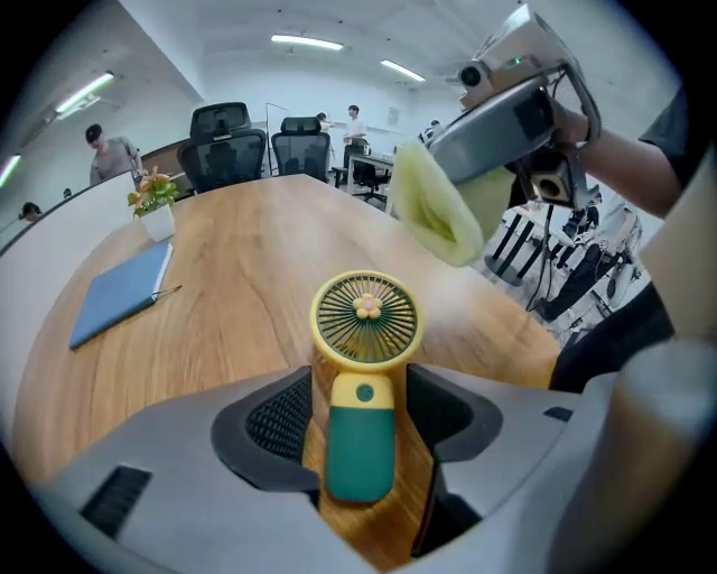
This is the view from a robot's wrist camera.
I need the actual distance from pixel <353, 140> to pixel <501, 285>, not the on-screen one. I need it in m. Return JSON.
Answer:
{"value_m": 3.150}
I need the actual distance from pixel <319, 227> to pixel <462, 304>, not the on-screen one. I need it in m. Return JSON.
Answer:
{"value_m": 0.253}
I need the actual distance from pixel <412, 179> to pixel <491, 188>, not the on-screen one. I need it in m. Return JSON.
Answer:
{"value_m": 0.045}
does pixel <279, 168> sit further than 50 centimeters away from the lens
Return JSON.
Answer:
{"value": true}
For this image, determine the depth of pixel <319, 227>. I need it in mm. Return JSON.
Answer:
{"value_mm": 289}
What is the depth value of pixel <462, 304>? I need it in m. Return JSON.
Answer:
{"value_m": 0.183}
